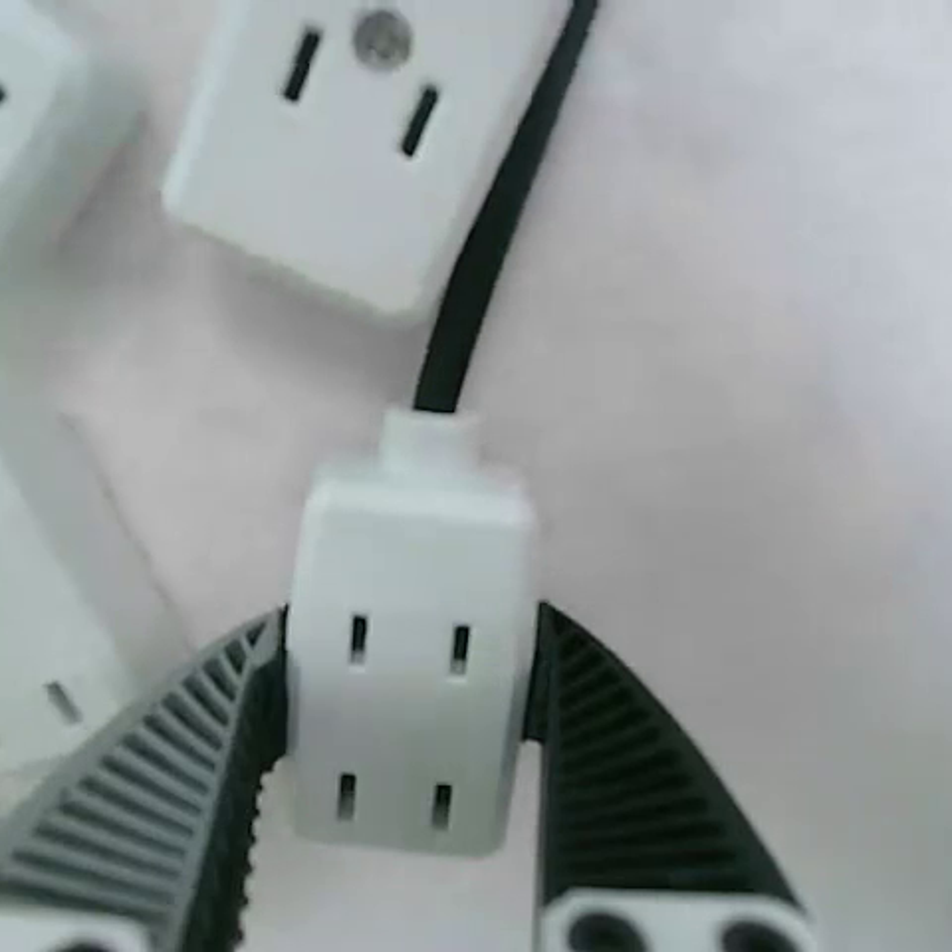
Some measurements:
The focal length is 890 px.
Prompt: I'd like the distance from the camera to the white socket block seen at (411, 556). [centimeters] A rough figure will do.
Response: 10 cm.

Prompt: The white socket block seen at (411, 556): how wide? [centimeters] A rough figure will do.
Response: 3 cm.

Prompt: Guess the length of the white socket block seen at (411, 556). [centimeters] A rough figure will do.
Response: 5 cm.

